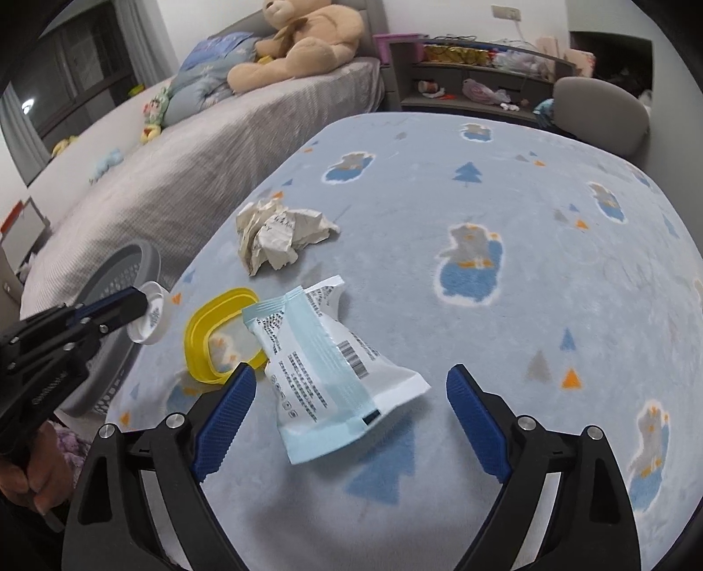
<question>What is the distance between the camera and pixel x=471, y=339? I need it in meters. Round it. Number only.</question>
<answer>0.16</answer>
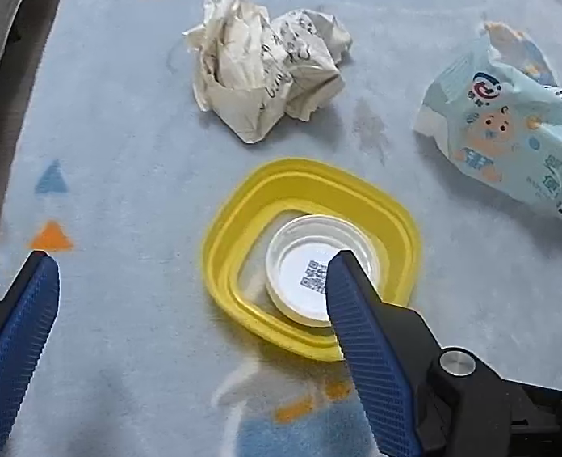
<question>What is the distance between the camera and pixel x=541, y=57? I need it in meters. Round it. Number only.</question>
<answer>0.28</answer>
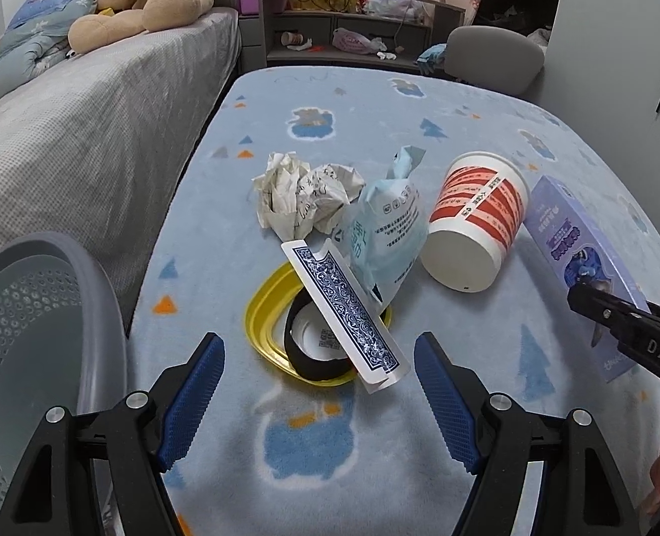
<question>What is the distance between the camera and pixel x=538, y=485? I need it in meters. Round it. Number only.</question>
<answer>0.12</answer>
